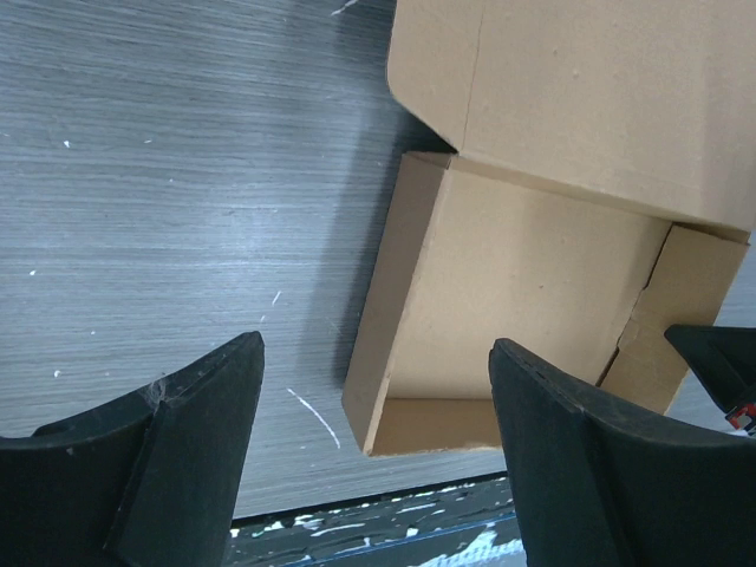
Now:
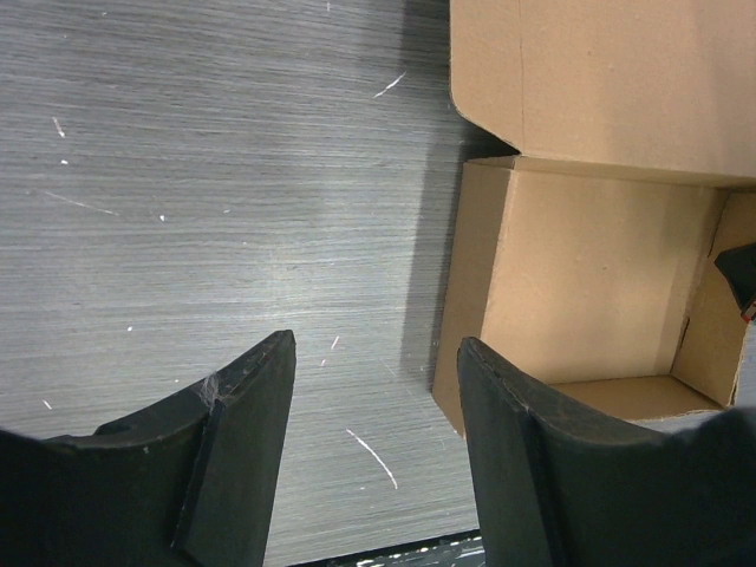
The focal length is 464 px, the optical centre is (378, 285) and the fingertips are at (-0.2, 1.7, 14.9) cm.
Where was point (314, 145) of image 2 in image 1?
[257, 69]
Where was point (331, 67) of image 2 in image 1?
out of view
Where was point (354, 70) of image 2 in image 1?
out of view
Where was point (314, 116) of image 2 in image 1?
[257, 32]
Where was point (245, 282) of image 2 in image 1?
[172, 226]
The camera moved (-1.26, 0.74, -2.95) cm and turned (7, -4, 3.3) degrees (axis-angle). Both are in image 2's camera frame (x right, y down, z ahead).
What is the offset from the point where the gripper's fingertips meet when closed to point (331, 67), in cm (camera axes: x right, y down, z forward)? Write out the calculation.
Match in image 1: out of view, so can't triangulate
Estimated depth: about 27.3 cm
Right of the camera = (x - centre x) * depth / focal length = (331 - 378) * 27.3 / 464 = -2.8 cm
Down from the camera = (y - centre y) * depth / focal length = (67 - 285) * 27.3 / 464 = -12.8 cm
Offset = (right, down, depth) - fingertips = (-2.8, -12.8, 27.3) - (-0.2, 1.7, 14.9) = (-2.6, -14.5, 12.4) cm
Between the fingers? no
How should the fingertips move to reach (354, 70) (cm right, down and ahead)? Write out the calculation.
Match in image 1: out of view, so can't triangulate
Estimated depth: about 27.8 cm
Right of the camera = (x - centre x) * depth / focal length = (354 - 378) * 27.8 / 464 = -1.4 cm
Down from the camera = (y - centre y) * depth / focal length = (70 - 285) * 27.8 / 464 = -12.9 cm
Offset = (right, down, depth) - fingertips = (-1.4, -12.9, 27.8) - (-0.2, 1.7, 14.9) = (-1.2, -14.6, 12.9) cm
Between the fingers? no
